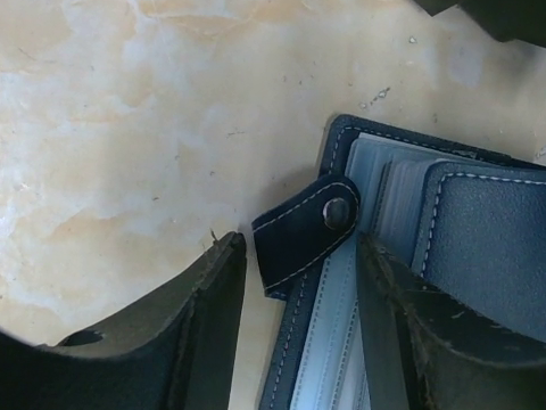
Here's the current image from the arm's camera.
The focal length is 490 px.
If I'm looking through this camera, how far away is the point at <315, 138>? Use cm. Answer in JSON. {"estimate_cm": 15.0}
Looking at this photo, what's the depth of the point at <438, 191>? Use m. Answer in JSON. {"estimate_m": 0.116}
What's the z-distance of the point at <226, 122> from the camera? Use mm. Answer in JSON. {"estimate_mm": 147}
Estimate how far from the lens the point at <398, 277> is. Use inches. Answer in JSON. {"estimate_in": 4.1}
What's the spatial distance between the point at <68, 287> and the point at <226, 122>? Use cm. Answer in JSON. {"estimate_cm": 6.8}
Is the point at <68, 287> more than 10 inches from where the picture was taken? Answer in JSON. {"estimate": false}
